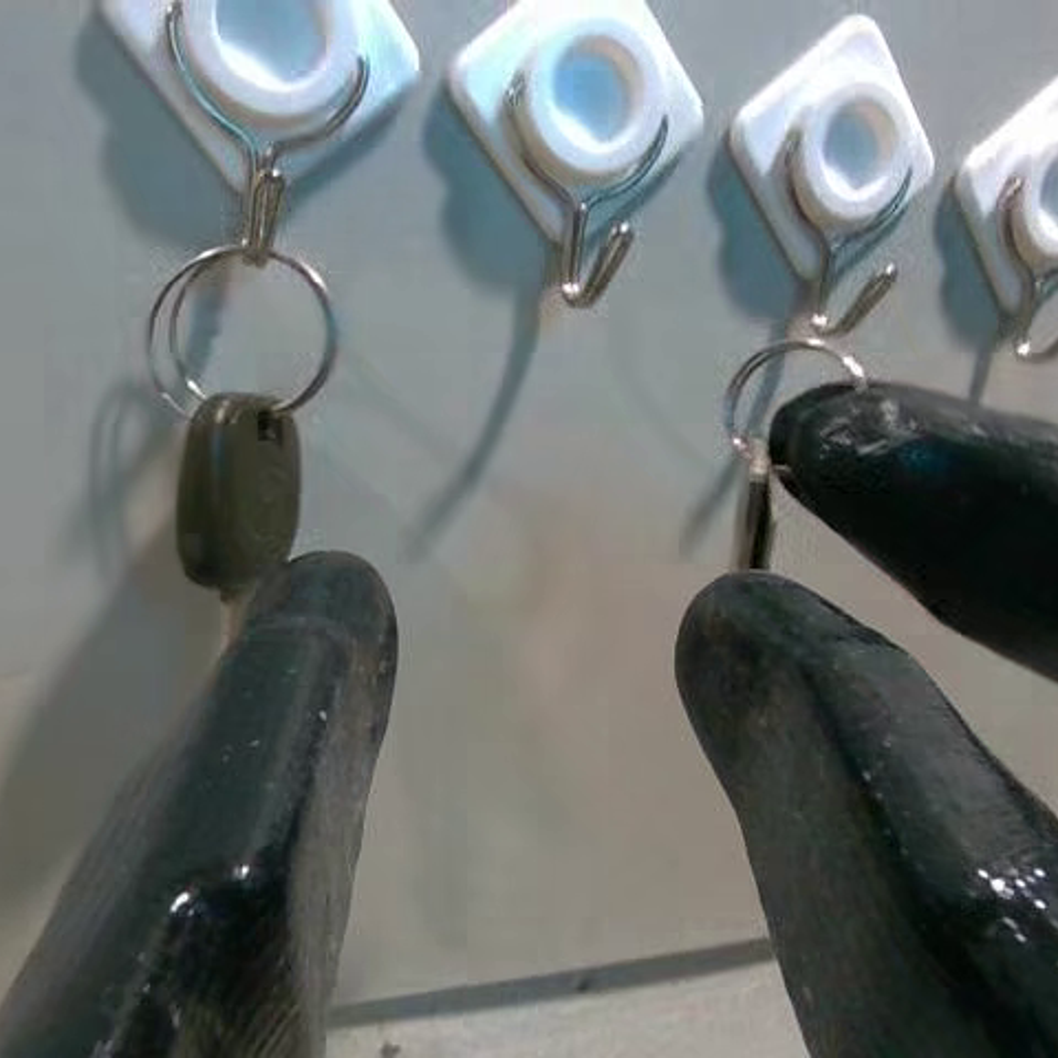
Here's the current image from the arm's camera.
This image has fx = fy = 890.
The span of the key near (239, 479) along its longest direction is three centimetres.
